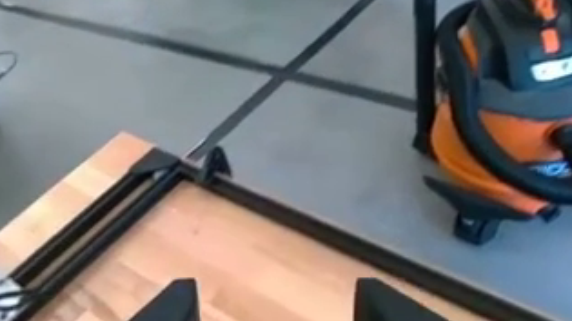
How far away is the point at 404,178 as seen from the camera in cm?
204.7

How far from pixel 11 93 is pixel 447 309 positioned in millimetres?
2739

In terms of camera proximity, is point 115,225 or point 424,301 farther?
point 115,225

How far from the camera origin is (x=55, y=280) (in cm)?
75.4

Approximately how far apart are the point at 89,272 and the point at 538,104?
1.22 m

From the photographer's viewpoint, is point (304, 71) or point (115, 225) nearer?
point (115, 225)

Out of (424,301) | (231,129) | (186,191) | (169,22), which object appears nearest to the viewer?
(424,301)

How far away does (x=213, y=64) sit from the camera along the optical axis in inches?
109.42

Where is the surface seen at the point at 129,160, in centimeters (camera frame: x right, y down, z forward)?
(-24.8, 0.0, 93.0)

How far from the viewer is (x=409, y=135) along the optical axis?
221.7 centimetres

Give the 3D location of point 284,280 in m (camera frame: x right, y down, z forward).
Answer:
(-0.003, 0.146, 0.718)

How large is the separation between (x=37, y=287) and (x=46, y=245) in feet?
0.23

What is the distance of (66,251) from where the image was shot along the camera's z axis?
31.36 inches

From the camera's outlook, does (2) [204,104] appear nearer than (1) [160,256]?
No

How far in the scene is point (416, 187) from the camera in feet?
6.58

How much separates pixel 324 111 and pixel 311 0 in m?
0.95

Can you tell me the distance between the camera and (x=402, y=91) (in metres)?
2.43

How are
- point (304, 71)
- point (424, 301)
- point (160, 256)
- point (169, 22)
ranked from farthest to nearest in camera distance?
point (169, 22)
point (304, 71)
point (160, 256)
point (424, 301)

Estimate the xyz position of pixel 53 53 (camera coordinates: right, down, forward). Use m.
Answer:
(-1.239, -0.571, 3.124)

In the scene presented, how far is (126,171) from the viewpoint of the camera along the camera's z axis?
0.91m

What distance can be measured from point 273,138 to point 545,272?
107.9 cm

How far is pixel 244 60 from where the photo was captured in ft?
9.13

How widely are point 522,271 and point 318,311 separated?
3.890ft
